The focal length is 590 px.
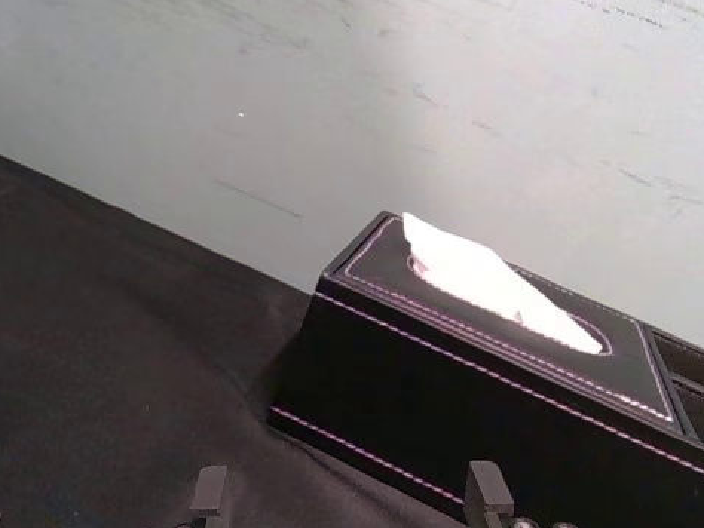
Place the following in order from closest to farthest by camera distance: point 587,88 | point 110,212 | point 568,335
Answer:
point 568,335
point 110,212
point 587,88

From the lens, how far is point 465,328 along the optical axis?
0.886 ft

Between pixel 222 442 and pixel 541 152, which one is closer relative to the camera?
pixel 222 442

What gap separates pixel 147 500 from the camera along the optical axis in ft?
0.78

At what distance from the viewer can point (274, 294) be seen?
1.401ft

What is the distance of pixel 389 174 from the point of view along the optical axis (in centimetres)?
66.1

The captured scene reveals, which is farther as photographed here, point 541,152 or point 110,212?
point 541,152

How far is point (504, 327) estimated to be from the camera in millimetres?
287

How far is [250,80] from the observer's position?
0.67 meters

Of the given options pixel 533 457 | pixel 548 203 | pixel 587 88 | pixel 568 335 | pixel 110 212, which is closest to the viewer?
pixel 533 457

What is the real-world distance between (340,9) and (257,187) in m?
0.22

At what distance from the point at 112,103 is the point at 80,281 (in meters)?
0.45

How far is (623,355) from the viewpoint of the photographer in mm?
303

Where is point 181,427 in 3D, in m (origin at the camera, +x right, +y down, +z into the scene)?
(-0.084, 0.081, 0.280)

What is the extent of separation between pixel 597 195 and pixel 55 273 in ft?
1.66

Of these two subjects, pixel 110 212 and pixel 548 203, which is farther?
pixel 548 203

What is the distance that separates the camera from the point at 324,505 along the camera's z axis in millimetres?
268

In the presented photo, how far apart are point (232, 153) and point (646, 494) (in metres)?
0.57

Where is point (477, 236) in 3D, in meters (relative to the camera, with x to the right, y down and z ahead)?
(0.136, -0.029, 0.655)

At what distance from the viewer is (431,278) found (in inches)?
11.93

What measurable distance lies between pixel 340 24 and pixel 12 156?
19.95 inches

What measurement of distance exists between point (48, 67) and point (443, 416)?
713 millimetres

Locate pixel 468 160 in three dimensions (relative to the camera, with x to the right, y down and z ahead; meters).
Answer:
(0.121, -0.108, 0.633)
